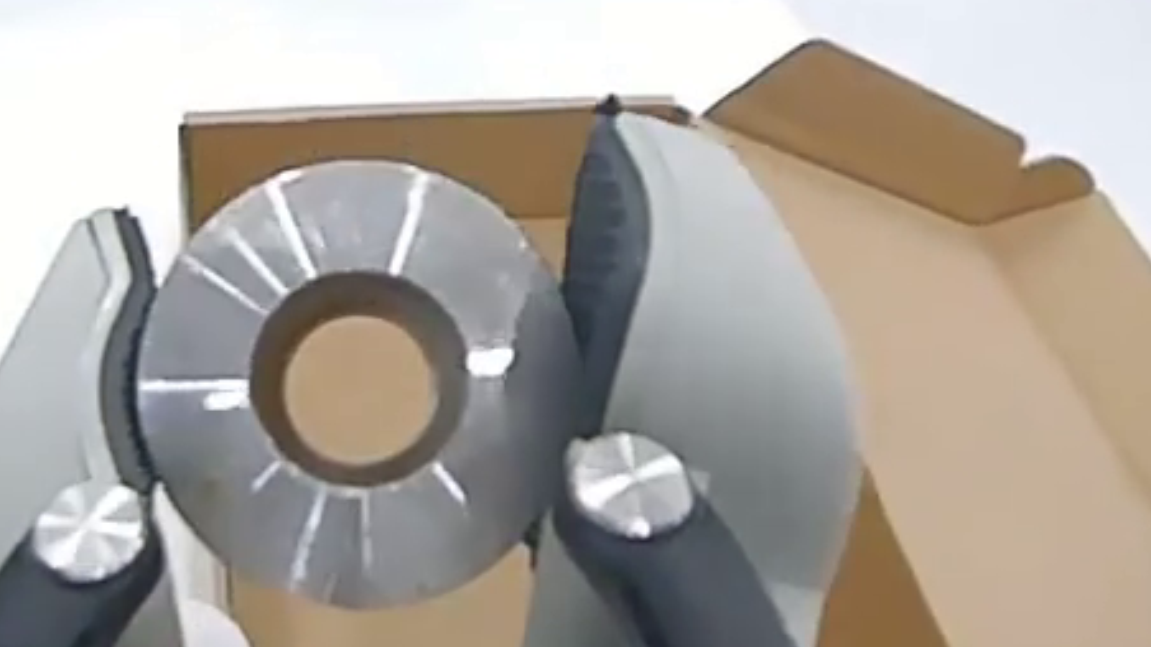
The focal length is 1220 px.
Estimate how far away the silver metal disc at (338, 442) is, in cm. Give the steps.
True span ≈ 4.0 cm
Endpoints: (289, 590), (428, 172)
Apparent span = √((428 - 289)² + (590 - 172)²) = 441 px
Depth = focal length · true span / apparent span = 1220 · 4.0 / 441 = 11.1 cm
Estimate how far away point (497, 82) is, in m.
0.601
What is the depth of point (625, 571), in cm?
8.4
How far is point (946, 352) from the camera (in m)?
0.477
